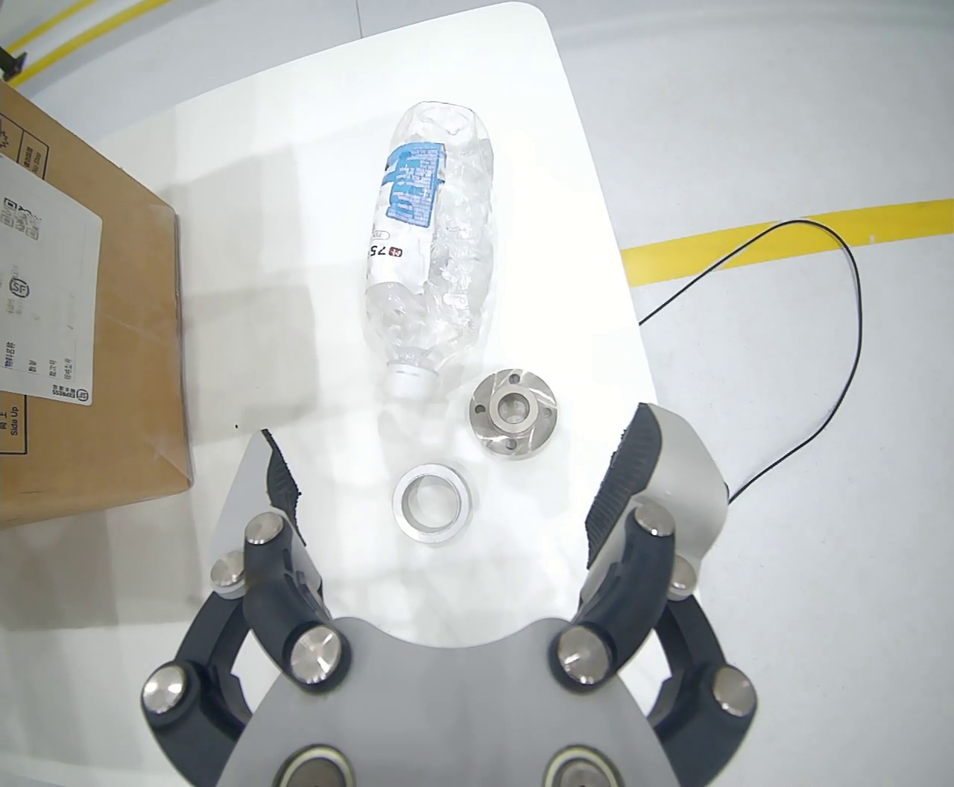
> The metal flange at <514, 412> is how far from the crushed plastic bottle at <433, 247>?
11.5 cm.
